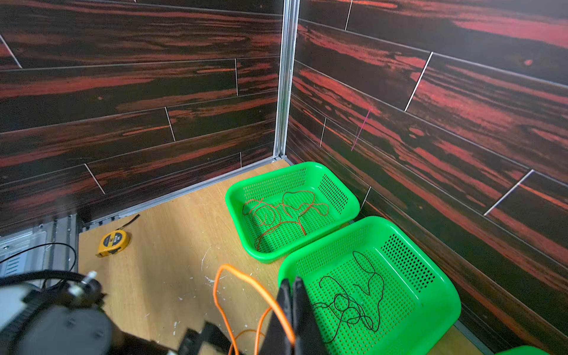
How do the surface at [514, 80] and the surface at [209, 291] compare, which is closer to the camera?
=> the surface at [514, 80]
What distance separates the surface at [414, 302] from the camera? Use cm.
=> roughly 51.0cm
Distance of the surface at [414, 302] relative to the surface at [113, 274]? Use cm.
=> roughly 76.2cm
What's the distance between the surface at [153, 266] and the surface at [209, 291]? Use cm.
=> roughly 16.6cm
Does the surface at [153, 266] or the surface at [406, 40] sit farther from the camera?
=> the surface at [153, 266]
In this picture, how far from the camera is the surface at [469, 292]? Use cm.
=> roughly 46.8cm
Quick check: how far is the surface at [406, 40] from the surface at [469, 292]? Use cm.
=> roughly 55.3cm
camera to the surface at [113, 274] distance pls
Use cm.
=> roughly 49.3cm
